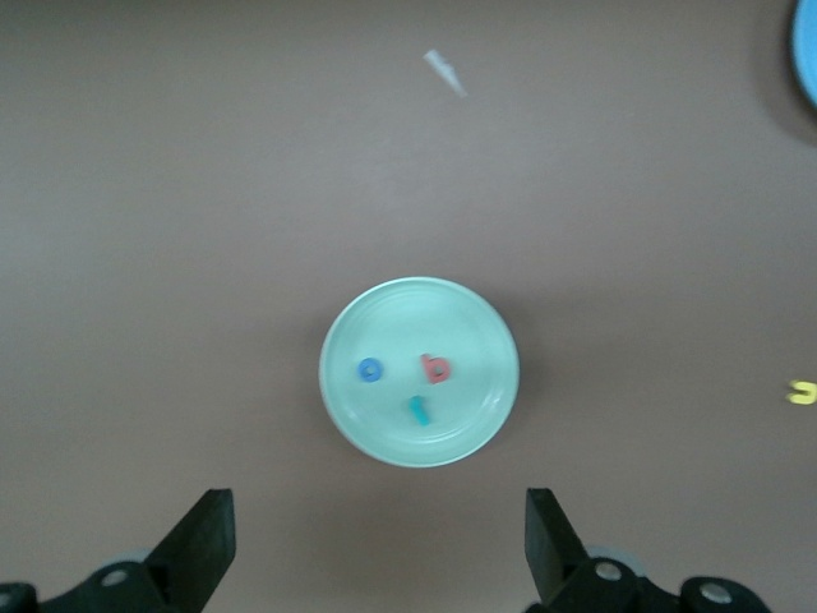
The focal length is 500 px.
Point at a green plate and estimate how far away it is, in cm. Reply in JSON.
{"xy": [418, 356], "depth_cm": 51.4}
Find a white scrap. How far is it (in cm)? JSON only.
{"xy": [443, 69], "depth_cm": 47.1}
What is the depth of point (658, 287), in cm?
50.0
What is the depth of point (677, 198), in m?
0.485
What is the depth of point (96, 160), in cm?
49.5
